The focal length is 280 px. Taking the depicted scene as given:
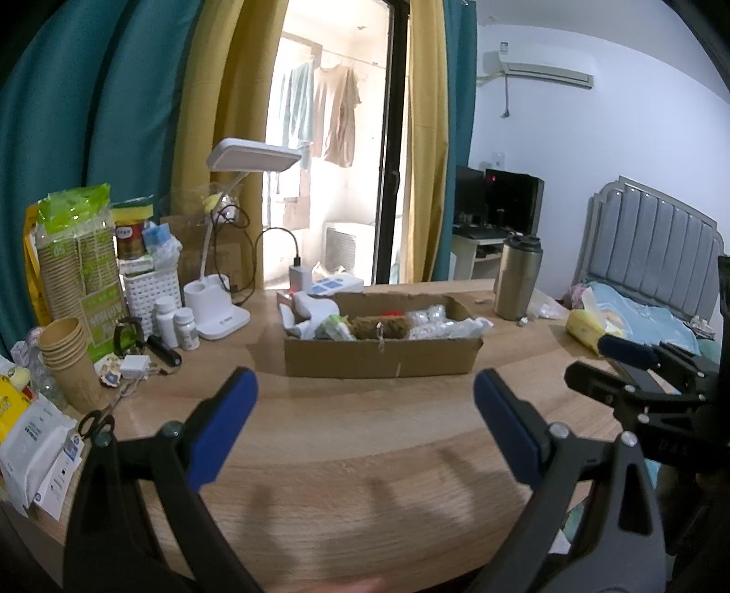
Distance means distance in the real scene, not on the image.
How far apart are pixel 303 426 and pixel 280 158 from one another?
0.34m

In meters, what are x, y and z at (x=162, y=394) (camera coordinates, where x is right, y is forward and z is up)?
(-0.257, 0.274, -0.128)

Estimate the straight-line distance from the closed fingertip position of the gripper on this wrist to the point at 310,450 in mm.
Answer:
176

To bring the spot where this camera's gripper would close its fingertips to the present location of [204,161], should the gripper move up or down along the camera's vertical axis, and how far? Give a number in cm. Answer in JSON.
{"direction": "up", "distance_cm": 32.9}

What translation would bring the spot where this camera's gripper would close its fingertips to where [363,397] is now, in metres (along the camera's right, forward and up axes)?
(0.002, 0.197, -0.091)

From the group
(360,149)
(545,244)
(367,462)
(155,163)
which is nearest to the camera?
(367,462)

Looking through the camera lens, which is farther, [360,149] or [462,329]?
[360,149]

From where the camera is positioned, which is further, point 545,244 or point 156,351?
point 545,244

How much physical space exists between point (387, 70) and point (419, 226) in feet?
2.85

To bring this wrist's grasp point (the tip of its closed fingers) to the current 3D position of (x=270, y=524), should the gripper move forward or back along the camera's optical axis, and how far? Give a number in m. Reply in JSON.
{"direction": "forward", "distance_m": 0.034}

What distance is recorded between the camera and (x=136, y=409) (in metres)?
0.24

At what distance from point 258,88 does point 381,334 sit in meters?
0.61

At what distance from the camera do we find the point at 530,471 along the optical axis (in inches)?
2.37

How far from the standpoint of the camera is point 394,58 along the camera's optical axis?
3.358 feet

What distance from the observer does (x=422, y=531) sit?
16.8 cm

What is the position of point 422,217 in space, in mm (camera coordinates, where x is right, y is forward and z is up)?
(251, 1124, 324)

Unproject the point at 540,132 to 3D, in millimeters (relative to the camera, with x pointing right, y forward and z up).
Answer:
(1395, 1592, 1274)

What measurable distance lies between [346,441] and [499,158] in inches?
88.92

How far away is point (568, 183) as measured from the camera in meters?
1.59

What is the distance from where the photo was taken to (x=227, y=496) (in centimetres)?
18.1

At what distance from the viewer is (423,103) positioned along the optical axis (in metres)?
0.93

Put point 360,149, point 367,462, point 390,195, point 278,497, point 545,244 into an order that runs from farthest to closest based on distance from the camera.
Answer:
point 545,244
point 360,149
point 390,195
point 367,462
point 278,497

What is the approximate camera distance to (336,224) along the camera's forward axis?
2.68m

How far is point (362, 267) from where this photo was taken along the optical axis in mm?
2561

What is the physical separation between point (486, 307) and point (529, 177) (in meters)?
1.58

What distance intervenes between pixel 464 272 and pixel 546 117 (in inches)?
61.63

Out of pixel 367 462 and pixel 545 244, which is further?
pixel 545 244
